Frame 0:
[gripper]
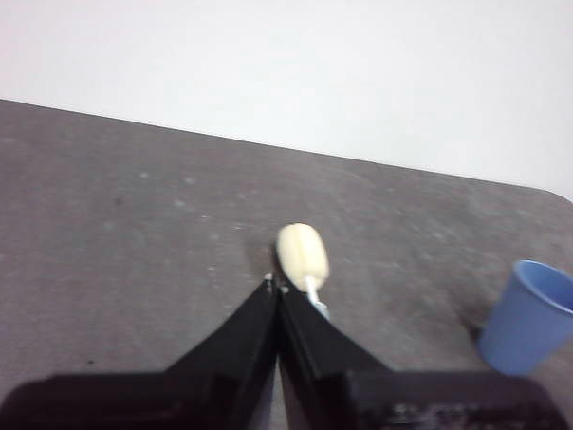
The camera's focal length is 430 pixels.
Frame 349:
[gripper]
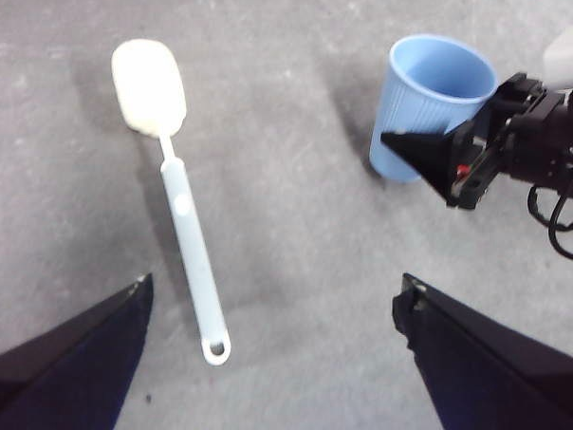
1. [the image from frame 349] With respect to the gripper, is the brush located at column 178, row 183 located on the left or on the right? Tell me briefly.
Going by the photo, left.
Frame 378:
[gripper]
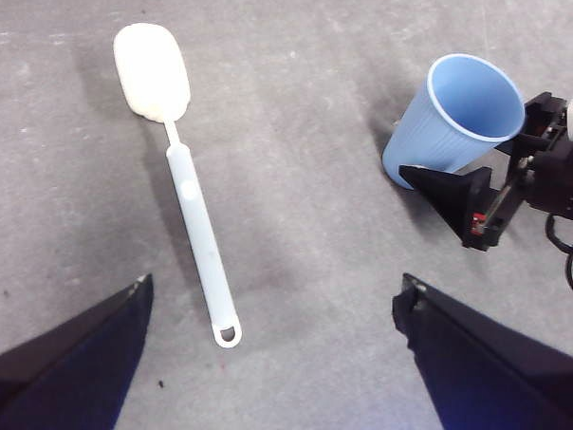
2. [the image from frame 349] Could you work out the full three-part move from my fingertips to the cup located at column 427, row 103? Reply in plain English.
11.7 centimetres right, 2.7 centimetres up and 22.6 centimetres forward to reach the cup located at column 427, row 103.
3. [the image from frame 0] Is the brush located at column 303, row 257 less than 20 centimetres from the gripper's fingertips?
No.
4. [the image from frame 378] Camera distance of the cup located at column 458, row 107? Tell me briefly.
Its depth is about 38.6 centimetres.
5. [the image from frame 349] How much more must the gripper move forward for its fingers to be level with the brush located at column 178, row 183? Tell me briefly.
The brush located at column 178, row 183 is 22.0 centimetres ahead.
